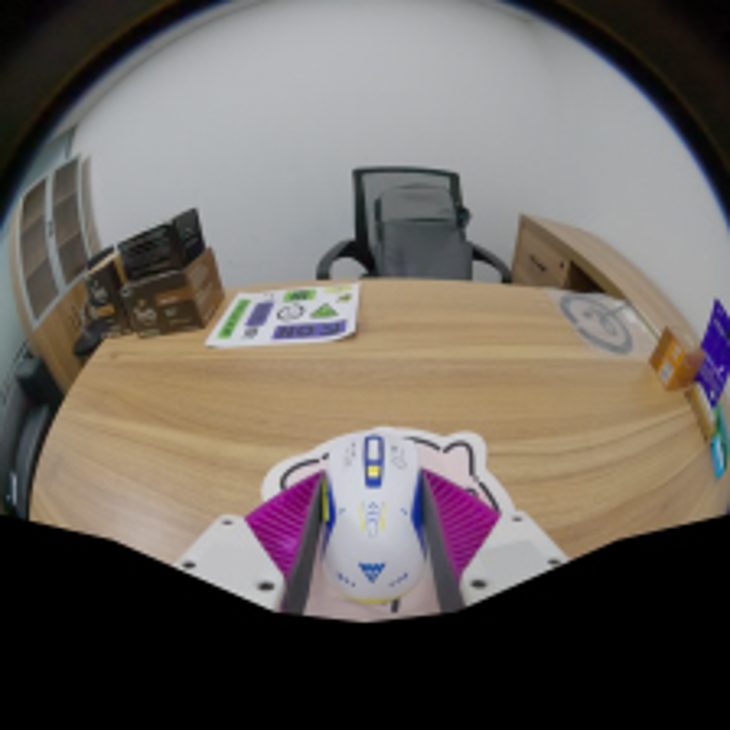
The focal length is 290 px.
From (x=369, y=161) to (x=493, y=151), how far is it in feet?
2.189

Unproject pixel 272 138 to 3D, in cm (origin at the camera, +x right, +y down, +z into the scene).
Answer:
(-49.0, -118.3, 107.0)

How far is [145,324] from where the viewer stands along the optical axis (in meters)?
0.347

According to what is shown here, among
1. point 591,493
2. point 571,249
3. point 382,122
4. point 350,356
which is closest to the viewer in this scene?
point 591,493

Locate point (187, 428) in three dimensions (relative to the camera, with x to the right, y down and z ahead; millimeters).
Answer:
(-177, 64, 238)

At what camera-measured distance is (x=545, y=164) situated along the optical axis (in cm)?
102.7

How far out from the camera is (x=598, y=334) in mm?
325

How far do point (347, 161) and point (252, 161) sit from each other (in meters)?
0.520

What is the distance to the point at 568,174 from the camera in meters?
1.024

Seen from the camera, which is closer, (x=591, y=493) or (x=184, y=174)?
(x=591, y=493)

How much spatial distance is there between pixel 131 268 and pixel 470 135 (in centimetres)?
153.8

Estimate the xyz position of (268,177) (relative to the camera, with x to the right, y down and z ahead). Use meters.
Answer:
(-0.520, -1.004, 1.226)

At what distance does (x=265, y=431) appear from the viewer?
23.7 centimetres

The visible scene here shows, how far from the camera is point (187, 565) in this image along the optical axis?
0.059 meters

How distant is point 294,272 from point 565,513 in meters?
1.700

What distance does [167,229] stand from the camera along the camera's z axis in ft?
0.882

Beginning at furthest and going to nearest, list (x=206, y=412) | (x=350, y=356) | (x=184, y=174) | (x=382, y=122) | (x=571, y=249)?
(x=184, y=174) > (x=382, y=122) > (x=571, y=249) > (x=350, y=356) > (x=206, y=412)

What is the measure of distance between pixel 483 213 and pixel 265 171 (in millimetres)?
1209

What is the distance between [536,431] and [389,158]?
1.449m

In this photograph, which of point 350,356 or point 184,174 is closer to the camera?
point 350,356

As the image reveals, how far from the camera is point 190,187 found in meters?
1.195

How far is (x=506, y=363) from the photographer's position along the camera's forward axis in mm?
289

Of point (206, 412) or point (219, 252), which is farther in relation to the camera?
point (219, 252)
